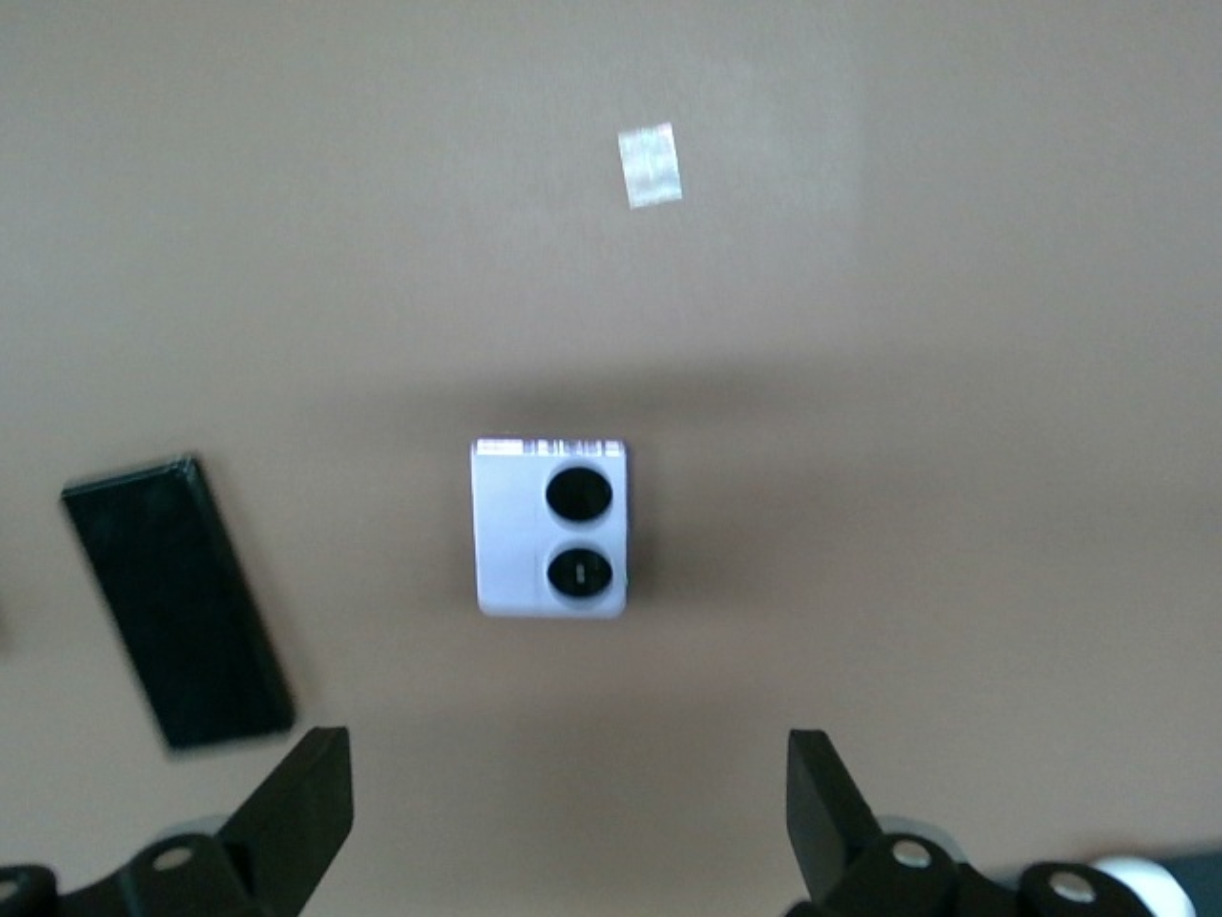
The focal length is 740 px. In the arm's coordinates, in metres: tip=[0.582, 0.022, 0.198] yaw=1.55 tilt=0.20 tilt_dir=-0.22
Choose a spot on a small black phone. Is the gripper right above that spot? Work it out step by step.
Small black phone: at (149, 530)
Where the gripper would land: (610, 486)
Gap right in the image ≈ -0.232 m
Gap up in the image ≈ -0.023 m
Image right, in the arm's axes = (cos(yaw), sin(yaw)) = (cos(1.55), sin(1.55)) = (0.021, 1.000)
Image up, in the arm's axes = (-sin(yaw), cos(yaw)) = (-1.000, 0.021)
Move = gap right × image right + gap up × image up = -0.232 × (0.021, 1.000) + (-0.023) × (-1.000, 0.021) = (0.018, -0.232) m
Goal = tip + move = (0.582, 0.022) + (0.018, -0.232) = (0.600, -0.210) m
Distance to move = √(0.018² + (-0.232)²) = 0.233 m
Lined up (within 0.02 m)? 0.233 ≥ 0.02, so no
